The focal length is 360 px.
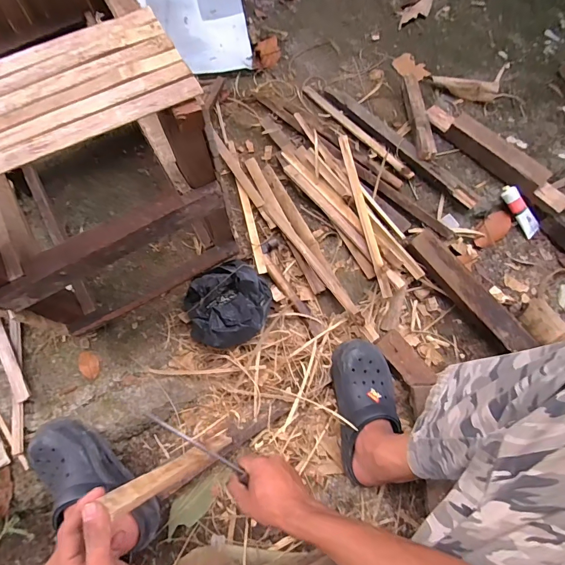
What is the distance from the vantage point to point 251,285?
2.462 ft

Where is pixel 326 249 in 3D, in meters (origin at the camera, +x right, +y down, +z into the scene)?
(0.103, -0.078, 0.836)

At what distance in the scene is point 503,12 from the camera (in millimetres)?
1057

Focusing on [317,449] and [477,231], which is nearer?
[317,449]

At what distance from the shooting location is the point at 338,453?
28.67 inches

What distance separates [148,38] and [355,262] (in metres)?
0.573

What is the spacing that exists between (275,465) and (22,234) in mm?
520

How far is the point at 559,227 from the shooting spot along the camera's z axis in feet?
2.761

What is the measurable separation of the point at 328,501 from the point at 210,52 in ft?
3.799

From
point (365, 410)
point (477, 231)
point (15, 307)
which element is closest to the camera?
point (15, 307)

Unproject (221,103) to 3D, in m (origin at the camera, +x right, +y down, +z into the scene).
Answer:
(-0.161, -0.476, 0.958)

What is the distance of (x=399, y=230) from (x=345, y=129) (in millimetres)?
309

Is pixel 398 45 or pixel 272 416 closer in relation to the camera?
pixel 272 416

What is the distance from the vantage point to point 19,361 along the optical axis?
0.736m

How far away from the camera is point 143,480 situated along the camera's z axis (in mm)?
410

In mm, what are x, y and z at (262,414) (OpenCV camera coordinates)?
(-39, 259, 708)

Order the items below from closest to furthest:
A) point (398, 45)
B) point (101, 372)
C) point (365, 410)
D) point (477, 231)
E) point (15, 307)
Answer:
point (15, 307), point (365, 410), point (101, 372), point (477, 231), point (398, 45)

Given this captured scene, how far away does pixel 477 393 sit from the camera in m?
0.494

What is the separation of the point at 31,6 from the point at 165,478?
828mm

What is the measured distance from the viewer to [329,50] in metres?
1.024

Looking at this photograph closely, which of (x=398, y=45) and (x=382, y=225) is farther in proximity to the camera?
(x=398, y=45)

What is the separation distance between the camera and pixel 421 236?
813 mm

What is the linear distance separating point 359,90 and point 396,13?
30.1 cm
